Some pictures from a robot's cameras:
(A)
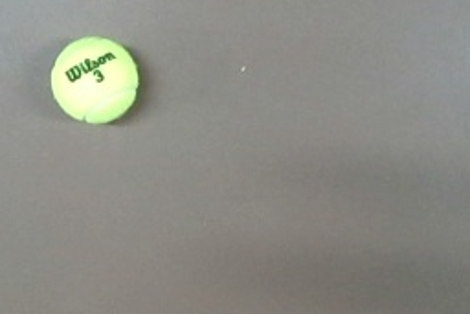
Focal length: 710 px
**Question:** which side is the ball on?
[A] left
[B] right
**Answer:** [A] left

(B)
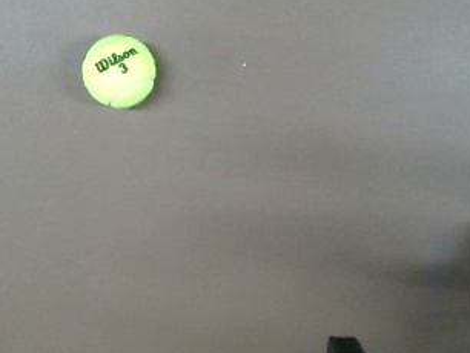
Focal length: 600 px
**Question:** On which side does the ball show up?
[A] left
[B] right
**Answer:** [A] left

